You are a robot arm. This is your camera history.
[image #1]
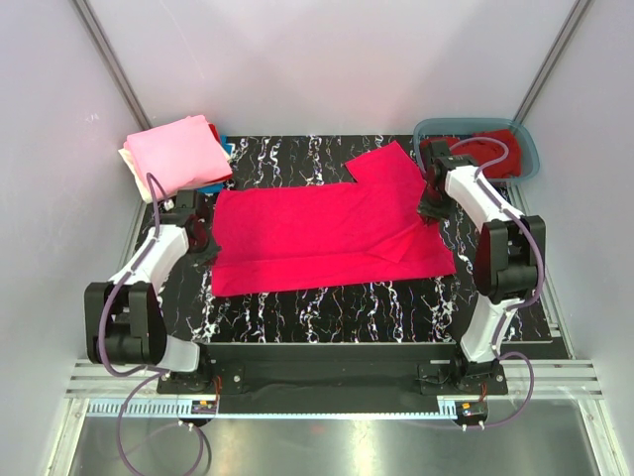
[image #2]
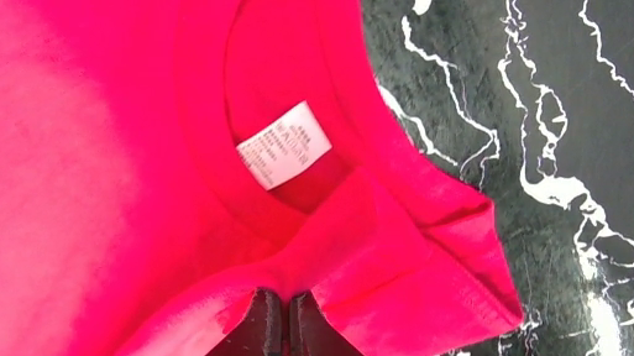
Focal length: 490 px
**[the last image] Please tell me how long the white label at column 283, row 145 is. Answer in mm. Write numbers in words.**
Thirty-five millimetres

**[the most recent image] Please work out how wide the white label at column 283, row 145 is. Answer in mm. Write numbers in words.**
Twenty-five millimetres

